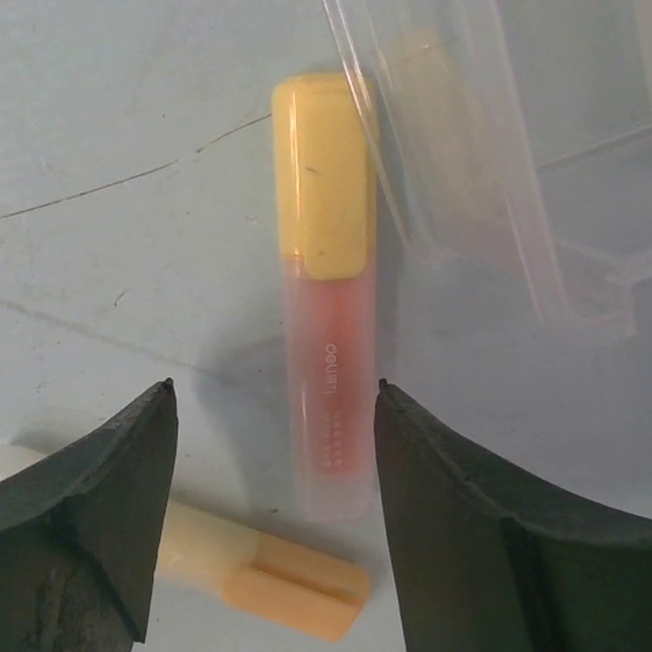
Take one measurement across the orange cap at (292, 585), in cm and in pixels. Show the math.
True size ≈ 4.0 cm
Edge pixels: (241, 567), (361, 609)
Size in the image = √((361 - 241)² + (609 - 567)²) = 127 px
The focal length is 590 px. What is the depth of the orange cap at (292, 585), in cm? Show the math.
Distance from the camera = focal length · true size / size in the image = 590 · 4.0 / 127 = 18.6 cm
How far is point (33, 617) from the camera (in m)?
0.06
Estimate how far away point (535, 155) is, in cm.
14.7
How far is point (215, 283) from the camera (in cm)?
15.4
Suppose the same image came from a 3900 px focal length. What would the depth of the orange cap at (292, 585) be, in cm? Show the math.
Distance from the camera = focal length · true size / size in the image = 3900 · 4.0 / 127 = 122.8 cm
